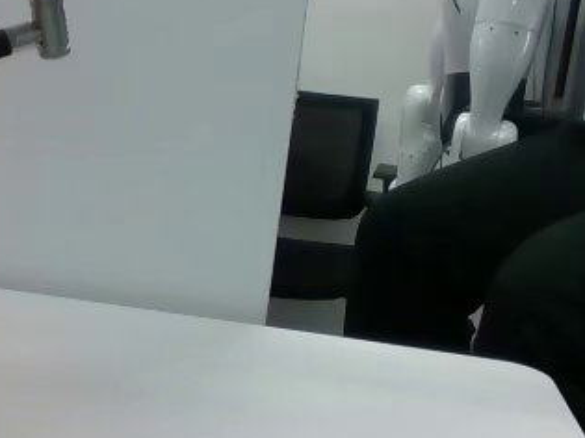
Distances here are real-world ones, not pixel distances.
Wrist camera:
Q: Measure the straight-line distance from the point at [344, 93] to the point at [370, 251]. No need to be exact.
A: Close to 56 in.
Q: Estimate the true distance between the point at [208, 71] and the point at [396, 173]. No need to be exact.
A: They're about 69 in apart.
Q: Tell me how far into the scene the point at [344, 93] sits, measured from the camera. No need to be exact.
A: It's 105 in away.
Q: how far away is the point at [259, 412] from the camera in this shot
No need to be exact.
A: Roughly 25 in from the viewpoint.
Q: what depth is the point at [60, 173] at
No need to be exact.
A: Somewhere near 32 in.
